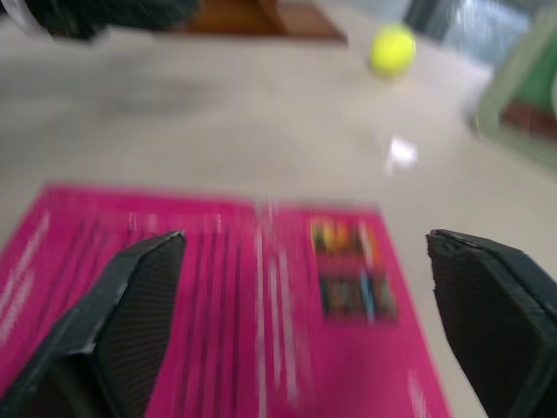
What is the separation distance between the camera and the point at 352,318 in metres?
0.17

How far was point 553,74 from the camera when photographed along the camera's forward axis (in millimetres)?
320

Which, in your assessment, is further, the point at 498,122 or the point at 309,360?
the point at 498,122

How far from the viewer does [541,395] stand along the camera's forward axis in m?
0.06

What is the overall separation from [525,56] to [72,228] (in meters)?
0.41

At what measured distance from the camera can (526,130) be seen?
359mm

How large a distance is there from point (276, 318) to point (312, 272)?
3.5 cm

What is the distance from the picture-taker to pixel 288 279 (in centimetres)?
18.4

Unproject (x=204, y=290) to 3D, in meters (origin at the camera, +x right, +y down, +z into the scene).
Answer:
(-0.035, 0.041, 0.173)

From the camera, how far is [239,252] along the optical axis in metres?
0.19

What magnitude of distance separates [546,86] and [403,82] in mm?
145

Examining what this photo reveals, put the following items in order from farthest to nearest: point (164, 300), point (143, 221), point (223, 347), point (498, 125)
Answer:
point (498, 125), point (143, 221), point (223, 347), point (164, 300)

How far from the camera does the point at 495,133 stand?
354mm

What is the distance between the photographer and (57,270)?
0.17 metres

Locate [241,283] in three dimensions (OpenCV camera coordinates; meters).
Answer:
(-0.017, 0.039, 0.179)

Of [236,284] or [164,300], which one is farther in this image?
[236,284]

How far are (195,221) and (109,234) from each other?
0.155 ft

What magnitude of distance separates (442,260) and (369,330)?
0.09 meters

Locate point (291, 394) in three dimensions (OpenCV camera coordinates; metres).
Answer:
(0.008, 0.079, 0.145)

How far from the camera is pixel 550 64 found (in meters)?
0.32

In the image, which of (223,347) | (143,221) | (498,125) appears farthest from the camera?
(498,125)

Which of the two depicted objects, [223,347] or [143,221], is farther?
[143,221]

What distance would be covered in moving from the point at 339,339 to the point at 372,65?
38.0 cm
